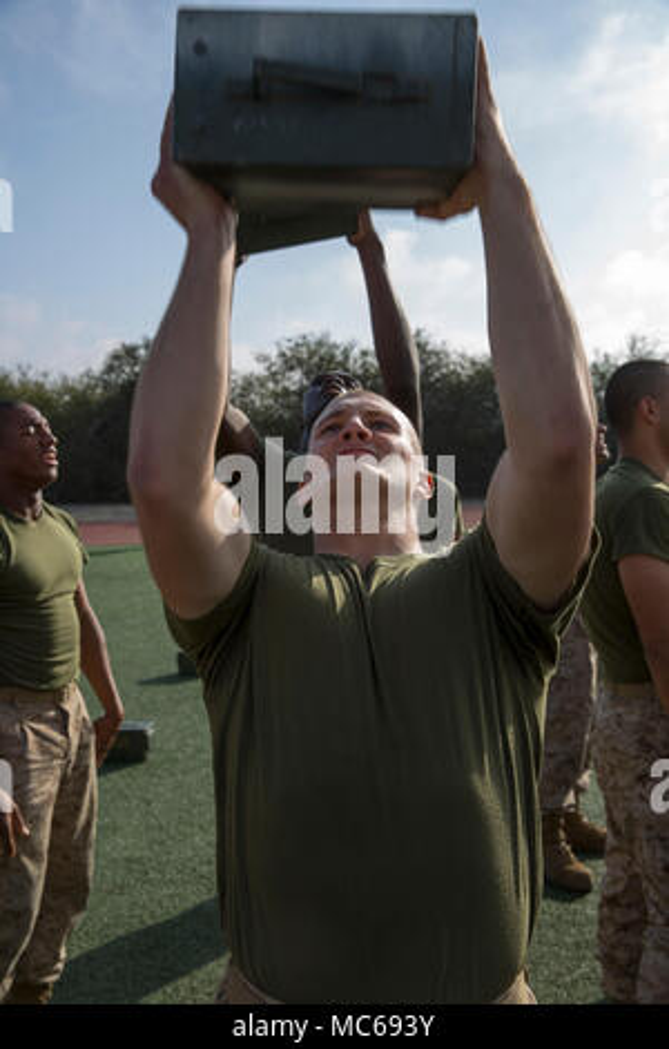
<question>What is the distance between the camera and the black ammo can near (324, 114)?</question>
<answer>Approx. 1.046 m.</answer>
